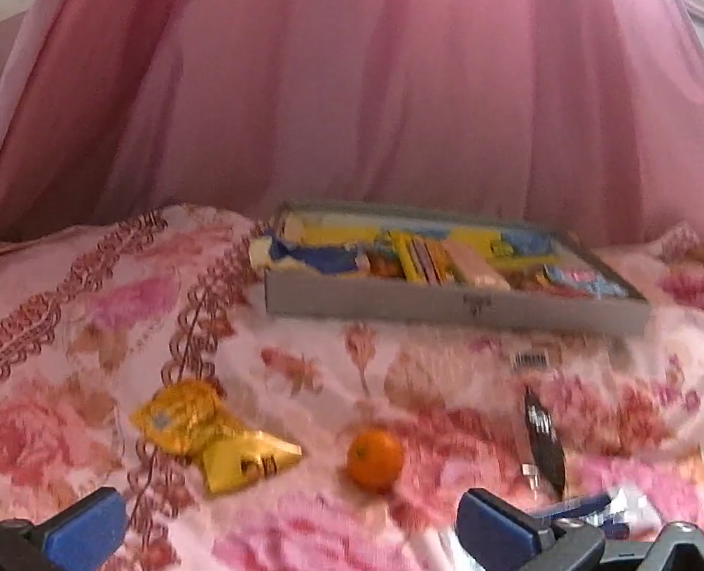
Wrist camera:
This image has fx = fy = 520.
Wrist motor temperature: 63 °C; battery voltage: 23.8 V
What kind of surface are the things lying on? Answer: They are lying on a pink floral fabric that looks like a bedspread.
distance the yellow snack packet at (211, 434) and the dark wrapped snack at (544, 441) Answer: ~23.0 cm
Which is nearest the camera out of the small orange fruit at (374, 459) and the grey cardboard box at (457, 306)? Answer: The small orange fruit.
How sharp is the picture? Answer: Soft and somewhat blurry.
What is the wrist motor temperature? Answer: The wrist motor temperature is 63 °C.
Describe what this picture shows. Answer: A gripper reaches over a pink floral cloth with a small orange fruit, shiny yellow packets, a dark narrow item and a shallow grey box of colourful packets, with pink drapes behind.
Straight-line distance, the small orange fruit at (374, 459) to the grey cardboard box at (457, 306)? Answer: Straight line: 15.4 cm.
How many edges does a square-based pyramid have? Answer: A square-based pyramid has eight edges.
